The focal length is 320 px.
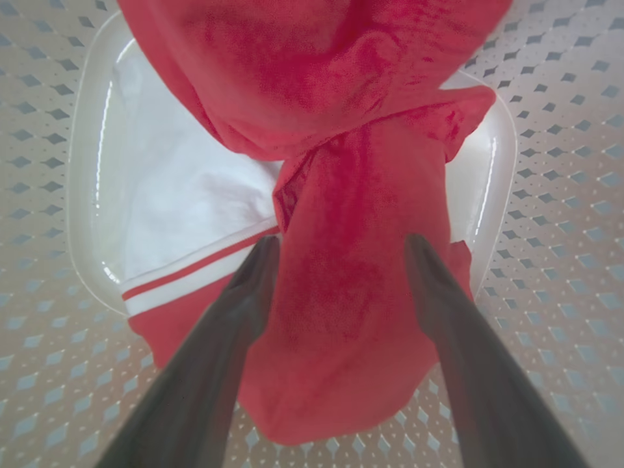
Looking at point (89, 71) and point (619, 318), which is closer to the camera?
point (619, 318)

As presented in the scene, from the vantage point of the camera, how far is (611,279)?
0.409 ft

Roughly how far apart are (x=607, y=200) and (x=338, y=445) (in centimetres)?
17.3

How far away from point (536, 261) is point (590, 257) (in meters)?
0.031

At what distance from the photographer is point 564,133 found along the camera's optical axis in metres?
0.148

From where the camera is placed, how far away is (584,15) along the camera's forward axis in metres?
0.109

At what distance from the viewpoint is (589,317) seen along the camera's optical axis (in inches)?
5.17

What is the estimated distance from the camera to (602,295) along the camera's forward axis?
128 mm

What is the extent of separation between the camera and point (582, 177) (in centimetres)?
14.2

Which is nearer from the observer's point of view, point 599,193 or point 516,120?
point 599,193

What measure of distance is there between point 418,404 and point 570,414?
0.237 ft

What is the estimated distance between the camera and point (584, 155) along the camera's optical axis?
14.0 cm

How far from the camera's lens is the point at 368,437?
15.8cm

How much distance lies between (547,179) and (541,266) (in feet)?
0.161

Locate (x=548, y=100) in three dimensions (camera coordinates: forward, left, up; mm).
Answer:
(150, -124, 70)

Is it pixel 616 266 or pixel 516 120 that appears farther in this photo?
pixel 516 120

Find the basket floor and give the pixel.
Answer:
[221, 454]

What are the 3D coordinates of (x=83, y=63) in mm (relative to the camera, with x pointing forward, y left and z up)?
(173, 119, 89)
